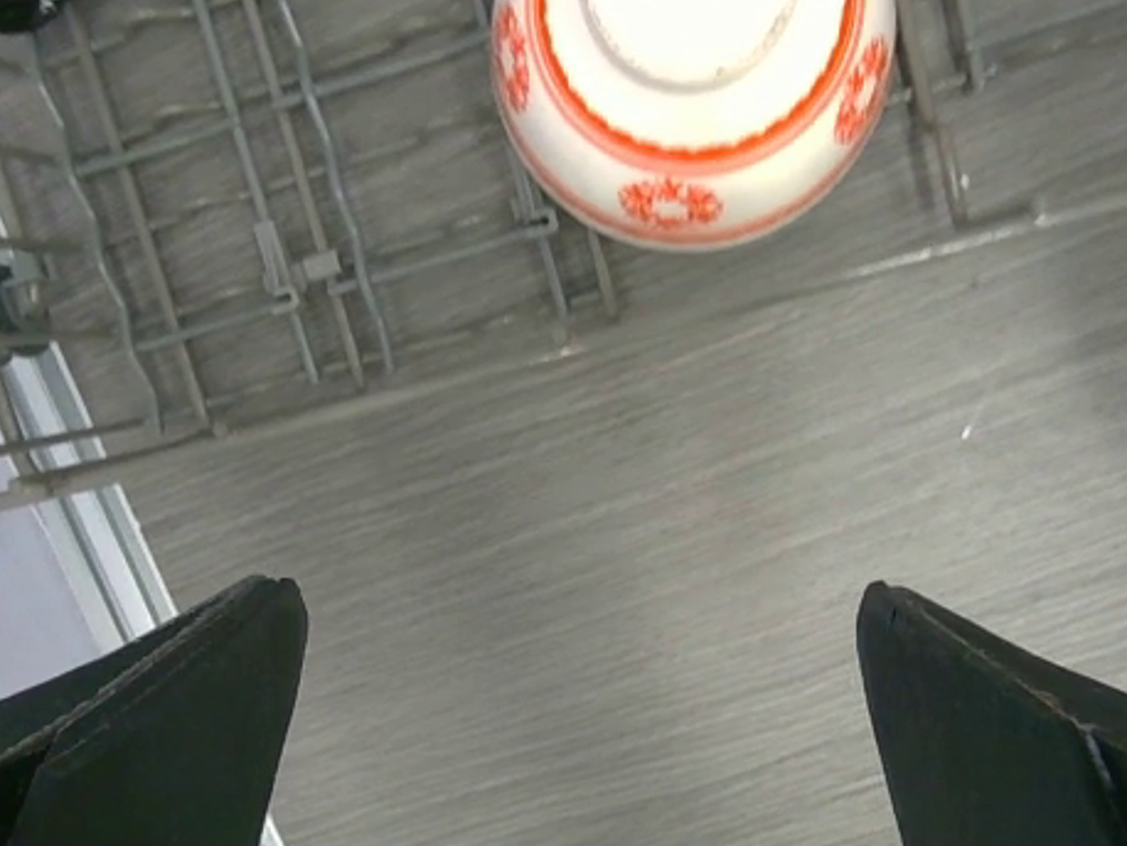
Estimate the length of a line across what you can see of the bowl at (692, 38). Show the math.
Actual size ≈ 10.3 cm
Opposite edges: (493, 70), (889, 70)
Size in pixels = 889 - 493 = 396 px
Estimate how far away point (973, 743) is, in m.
0.11
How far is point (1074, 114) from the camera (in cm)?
26.9
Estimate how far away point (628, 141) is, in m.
0.24
